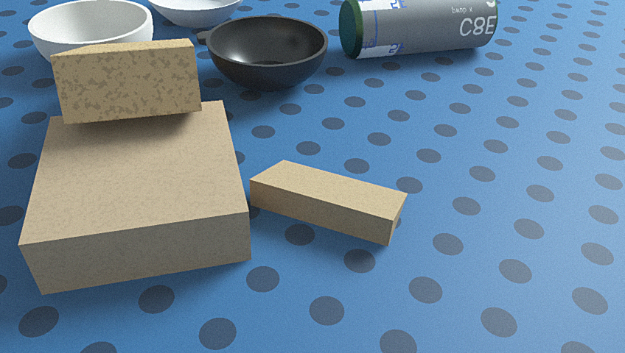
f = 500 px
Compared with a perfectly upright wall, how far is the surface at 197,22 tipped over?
42 degrees.

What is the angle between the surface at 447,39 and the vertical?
14 degrees.

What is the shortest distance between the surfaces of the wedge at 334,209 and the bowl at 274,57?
2.7in.

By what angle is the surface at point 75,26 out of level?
69 degrees.

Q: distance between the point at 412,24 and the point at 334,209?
8.7in.

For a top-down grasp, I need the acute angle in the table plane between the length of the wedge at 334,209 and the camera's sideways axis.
21 degrees.

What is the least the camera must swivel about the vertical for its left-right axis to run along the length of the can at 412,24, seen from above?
16 degrees.

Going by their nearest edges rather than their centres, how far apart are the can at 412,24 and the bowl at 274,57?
1.1in.

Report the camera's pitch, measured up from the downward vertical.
51 degrees.

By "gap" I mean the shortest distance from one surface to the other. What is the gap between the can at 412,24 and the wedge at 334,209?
5.7in.

